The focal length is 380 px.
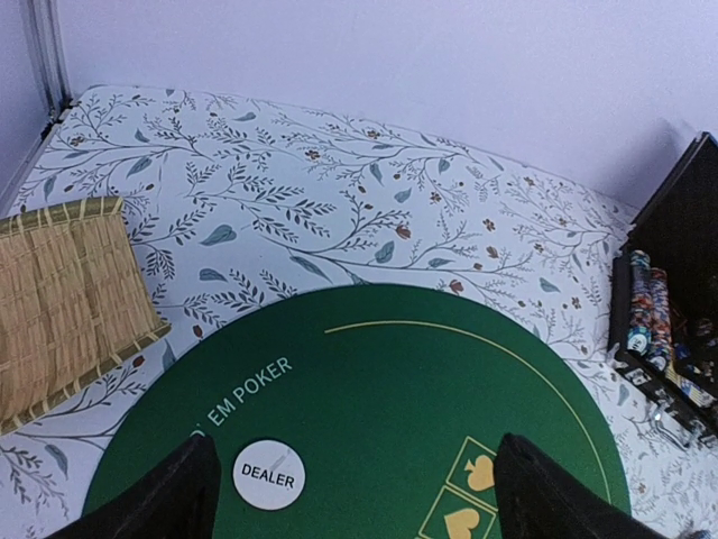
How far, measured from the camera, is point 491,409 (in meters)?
0.294

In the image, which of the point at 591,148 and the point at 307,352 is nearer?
the point at 307,352

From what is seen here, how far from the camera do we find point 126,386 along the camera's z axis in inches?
8.78

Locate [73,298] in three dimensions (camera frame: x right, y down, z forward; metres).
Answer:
(-0.205, 0.024, 0.226)

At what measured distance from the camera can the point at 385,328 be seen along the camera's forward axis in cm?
30.7

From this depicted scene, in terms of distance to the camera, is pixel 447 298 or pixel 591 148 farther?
pixel 591 148

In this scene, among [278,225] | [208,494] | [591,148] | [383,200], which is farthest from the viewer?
[591,148]

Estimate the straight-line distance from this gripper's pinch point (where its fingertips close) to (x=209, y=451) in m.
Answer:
0.040

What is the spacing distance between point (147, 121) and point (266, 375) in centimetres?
29.9

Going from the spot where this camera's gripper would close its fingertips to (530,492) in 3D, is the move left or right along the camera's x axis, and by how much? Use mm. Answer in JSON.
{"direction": "right", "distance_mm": 40}

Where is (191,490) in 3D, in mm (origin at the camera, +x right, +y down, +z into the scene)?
(-40, 55, 76)

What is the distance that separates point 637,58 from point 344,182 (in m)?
0.421

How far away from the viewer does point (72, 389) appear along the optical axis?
0.180m

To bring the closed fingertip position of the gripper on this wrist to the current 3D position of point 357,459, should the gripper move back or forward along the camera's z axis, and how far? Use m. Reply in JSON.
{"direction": "forward", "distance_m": 0.150}

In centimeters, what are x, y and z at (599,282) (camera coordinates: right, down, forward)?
(32.2, 2.4, 43.6)

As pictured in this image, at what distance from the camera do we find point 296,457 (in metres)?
0.232

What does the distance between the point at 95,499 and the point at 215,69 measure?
42.8 cm

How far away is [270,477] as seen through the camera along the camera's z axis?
0.721 ft

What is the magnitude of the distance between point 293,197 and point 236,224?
0.064 metres

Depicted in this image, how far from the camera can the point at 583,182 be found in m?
0.551

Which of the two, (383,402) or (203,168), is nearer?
(383,402)

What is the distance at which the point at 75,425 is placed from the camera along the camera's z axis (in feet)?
0.642

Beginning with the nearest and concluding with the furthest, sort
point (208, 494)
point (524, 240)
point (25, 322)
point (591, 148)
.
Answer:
point (208, 494) → point (25, 322) → point (524, 240) → point (591, 148)

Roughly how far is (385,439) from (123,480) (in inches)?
7.27

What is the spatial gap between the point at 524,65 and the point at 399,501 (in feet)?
1.531

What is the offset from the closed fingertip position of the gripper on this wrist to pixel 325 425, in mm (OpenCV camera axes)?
(-21, 60, 158)

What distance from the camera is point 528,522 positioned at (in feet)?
0.240
